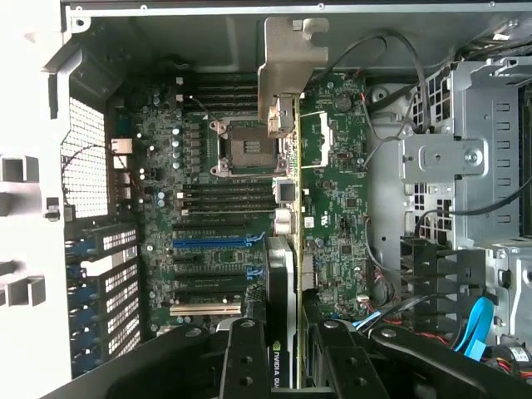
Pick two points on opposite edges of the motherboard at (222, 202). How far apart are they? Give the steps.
True size ~ 28.5 cm
Edges: (136, 208), (365, 193)
Size in pixels = sqrt((365 - 136)**2 + (208 - 193)**2) = 229 px
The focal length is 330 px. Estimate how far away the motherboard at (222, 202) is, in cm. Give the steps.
Distance from the camera = focal length * true size / size in pixels = 330 * 28.5 / 229 = 41.1 cm
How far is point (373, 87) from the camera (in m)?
0.421
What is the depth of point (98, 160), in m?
0.347
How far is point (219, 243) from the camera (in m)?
0.402
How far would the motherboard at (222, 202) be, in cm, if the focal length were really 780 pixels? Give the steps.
Distance from the camera = focal length * true size / size in pixels = 780 * 28.5 / 229 = 97.1 cm
